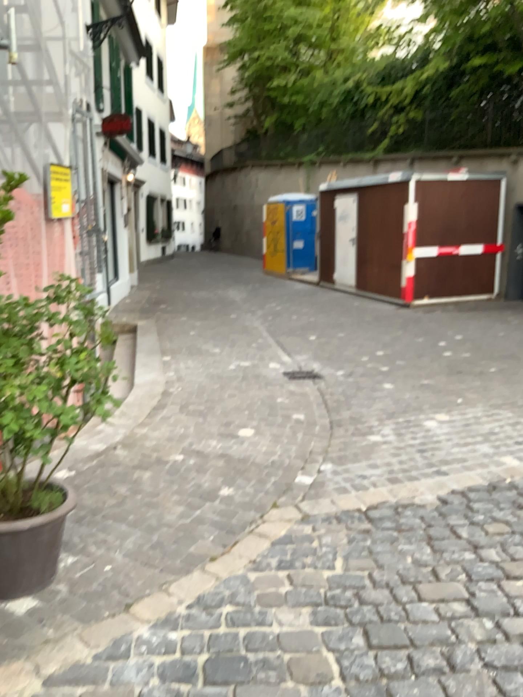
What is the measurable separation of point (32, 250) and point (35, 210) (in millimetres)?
313

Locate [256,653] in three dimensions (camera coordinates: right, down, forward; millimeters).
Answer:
(-24, 1114, 2135)

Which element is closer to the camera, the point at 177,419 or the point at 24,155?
the point at 24,155

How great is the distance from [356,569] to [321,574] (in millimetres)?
174

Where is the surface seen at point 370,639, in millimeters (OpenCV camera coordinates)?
(409, 1112, 2230)

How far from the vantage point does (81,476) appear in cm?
363

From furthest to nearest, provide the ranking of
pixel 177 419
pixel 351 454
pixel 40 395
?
pixel 177 419
pixel 351 454
pixel 40 395

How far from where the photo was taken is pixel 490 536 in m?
2.99

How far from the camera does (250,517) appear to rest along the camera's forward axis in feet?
10.5

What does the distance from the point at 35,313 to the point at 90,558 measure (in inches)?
46.4

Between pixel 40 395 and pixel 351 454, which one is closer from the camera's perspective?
pixel 40 395

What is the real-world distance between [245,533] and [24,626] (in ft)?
3.73

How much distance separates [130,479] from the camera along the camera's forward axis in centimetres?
359

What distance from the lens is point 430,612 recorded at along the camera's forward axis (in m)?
2.39

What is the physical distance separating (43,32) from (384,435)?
398 centimetres

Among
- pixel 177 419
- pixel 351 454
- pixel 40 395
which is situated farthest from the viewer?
pixel 177 419

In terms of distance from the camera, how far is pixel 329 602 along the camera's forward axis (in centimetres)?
246

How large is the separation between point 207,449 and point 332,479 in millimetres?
925

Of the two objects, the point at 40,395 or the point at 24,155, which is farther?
the point at 24,155

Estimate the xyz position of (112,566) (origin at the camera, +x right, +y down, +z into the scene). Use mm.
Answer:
(-681, 993, 2656)

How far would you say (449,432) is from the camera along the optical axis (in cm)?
448

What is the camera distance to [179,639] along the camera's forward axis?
219cm

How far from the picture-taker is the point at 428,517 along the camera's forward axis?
3.20 m
